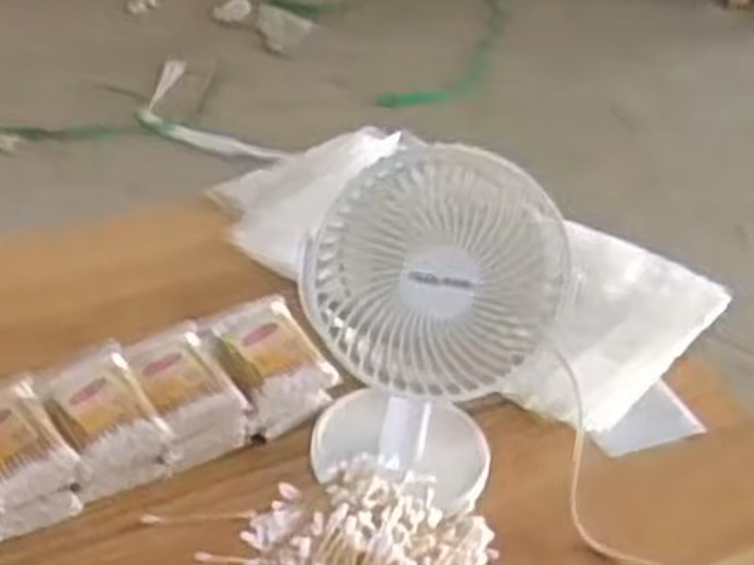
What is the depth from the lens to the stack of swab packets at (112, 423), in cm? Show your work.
Edge pixels: (83, 355), (136, 488)
Physical span across the line of sight ~ 9.0 cm
Apparent span = sqrt((136 - 83)**2 + (488 - 355)**2) = 143 px
Focal length ~ 1160 px
Distance from the camera = focal length * physical span / apparent span = 1160 * 9.0 / 143 = 73.0 cm
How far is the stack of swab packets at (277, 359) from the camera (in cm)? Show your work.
Edge pixels: (242, 304), (305, 422)
Physical span across the line of sight ~ 8.9 cm
Apparent span = sqrt((305 - 242)**2 + (422 - 304)**2) = 134 px
Distance from the camera = focal length * physical span / apparent span = 1160 * 8.9 / 134 = 77.0 cm
